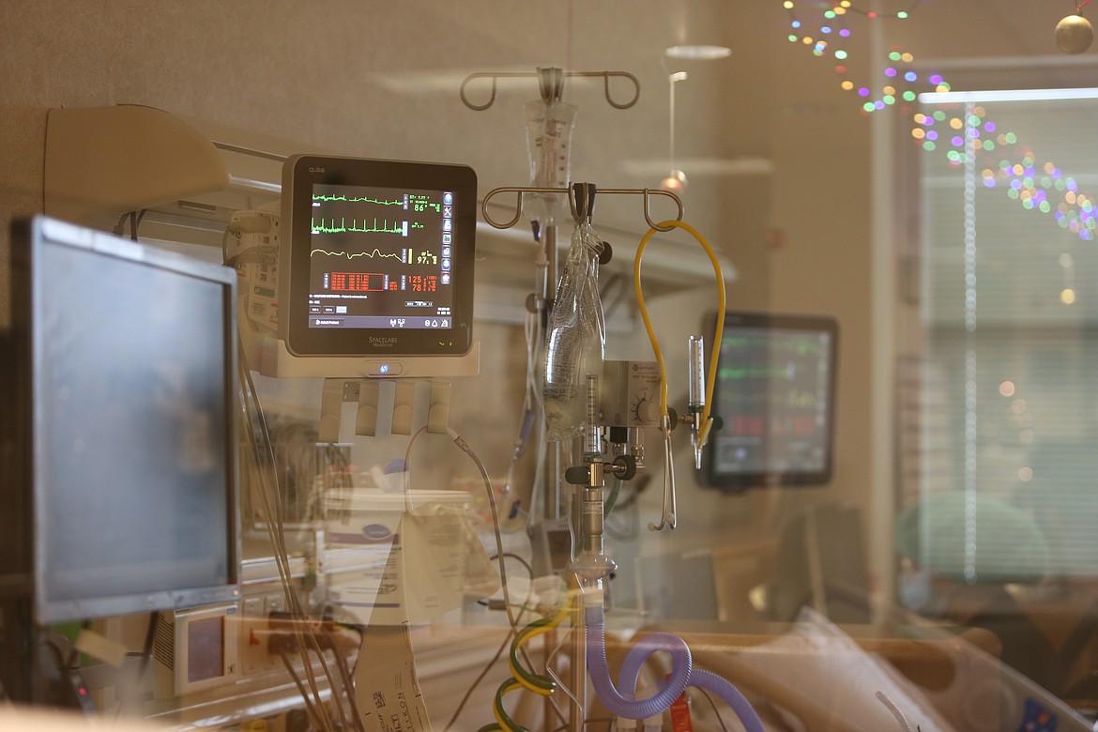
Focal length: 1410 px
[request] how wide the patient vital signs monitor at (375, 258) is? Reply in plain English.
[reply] Around 0.26 metres, I'd say.
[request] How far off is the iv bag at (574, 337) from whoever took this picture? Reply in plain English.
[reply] About 1.74 metres.
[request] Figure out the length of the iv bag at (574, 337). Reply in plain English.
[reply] 0.27 metres or so.
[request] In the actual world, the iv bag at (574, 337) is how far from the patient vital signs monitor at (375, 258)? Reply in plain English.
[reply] That's roughly 0.26 metres.
